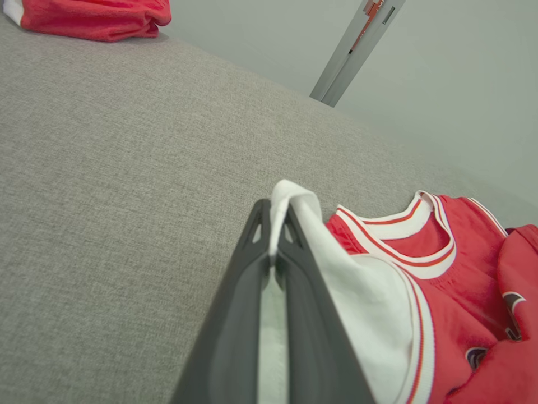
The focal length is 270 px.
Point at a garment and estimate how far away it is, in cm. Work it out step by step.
Position in the image: (98, 20)
Edge pixels: (13, 20), (170, 20)
Size in pixels = 170 - 13 = 157 px
Real size: about 15.2 cm
Distance from the camera = focal length * real size / size in pixels = 270 * 15.2 / 157 = 26.1 cm
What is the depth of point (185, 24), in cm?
60.6
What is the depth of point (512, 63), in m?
0.606
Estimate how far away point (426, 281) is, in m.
0.209
